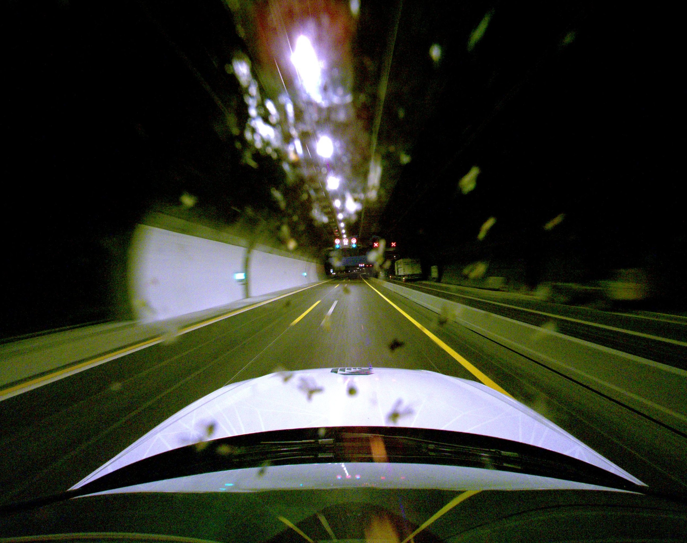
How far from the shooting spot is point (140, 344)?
5.62m

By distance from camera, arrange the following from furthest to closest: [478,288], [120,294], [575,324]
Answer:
[478,288]
[120,294]
[575,324]

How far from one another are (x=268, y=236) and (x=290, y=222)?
2511mm

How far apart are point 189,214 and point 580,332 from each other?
12117 millimetres

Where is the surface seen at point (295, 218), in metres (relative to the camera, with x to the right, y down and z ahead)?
(-4.05, -3.89, 19.80)

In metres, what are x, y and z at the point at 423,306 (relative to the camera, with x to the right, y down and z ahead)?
(3.15, 1.50, 10.82)

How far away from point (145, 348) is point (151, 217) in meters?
4.41

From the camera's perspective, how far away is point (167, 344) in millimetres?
5644

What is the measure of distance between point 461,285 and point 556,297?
11.3 meters

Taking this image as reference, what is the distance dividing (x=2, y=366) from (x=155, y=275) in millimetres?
4458

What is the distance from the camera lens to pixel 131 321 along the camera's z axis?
25.5 feet

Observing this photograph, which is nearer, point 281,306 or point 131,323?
point 131,323

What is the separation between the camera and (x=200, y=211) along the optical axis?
32.3 feet

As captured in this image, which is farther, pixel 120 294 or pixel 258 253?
pixel 258 253

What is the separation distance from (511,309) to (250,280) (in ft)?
46.0

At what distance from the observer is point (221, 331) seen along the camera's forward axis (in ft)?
22.5

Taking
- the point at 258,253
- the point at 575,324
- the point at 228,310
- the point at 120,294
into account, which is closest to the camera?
the point at 575,324

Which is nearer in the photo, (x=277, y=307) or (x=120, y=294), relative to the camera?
(x=120, y=294)

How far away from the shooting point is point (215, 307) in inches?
441

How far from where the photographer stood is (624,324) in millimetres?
6671

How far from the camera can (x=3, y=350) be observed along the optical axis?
188 inches

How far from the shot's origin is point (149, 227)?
25.8 feet

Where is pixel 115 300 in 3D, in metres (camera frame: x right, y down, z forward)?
(-7.06, 0.92, 7.78)
